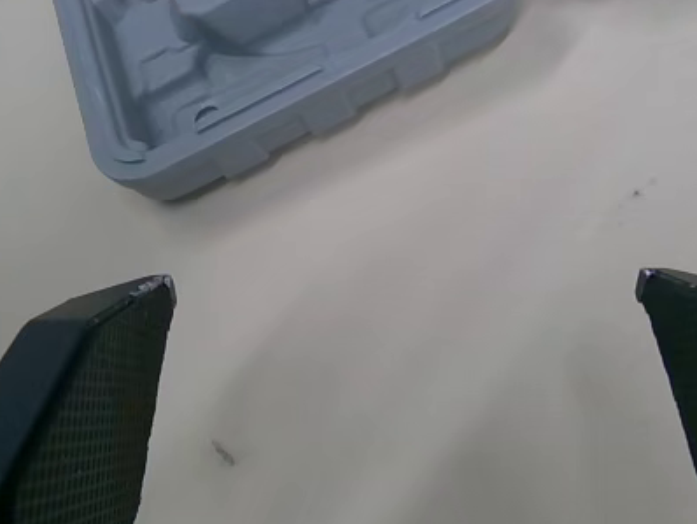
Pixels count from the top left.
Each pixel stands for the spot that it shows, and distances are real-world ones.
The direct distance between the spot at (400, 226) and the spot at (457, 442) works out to 2.0 in.
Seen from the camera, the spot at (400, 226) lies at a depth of 6.6 in.
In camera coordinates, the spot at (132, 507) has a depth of 3.3 in.
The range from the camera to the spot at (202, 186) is 7.4 in.
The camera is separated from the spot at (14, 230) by 7.8 in.
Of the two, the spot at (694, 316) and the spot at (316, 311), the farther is the spot at (316, 311).
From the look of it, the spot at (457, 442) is 5.8 in from the camera.
